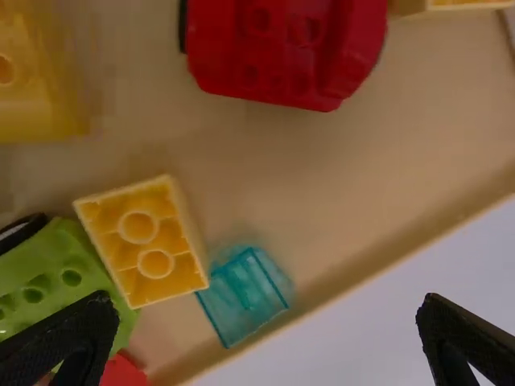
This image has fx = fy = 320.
Moving sideways at a steady speed, the small yellow block at [141, 236] would exit the picture slowest by heading which way, right or left?
A. right B. left
A
To push the small yellow block at [141, 236] toward the teal block at [245, 295], should I put my hand on the left or right side of the small yellow block at [141, 236], as seen from the camera?
A. right B. left
B
Suppose the image is mirrored top-to-bottom; is the small yellow block at [141, 236] then positioned lower in it than the teal block at [245, 295]?
A. no B. yes
B
With y measured downward from the top of the image, whose center has the higher y number, the small yellow block at [141, 236] or the teal block at [245, 295]?
A. the small yellow block B. the teal block
B
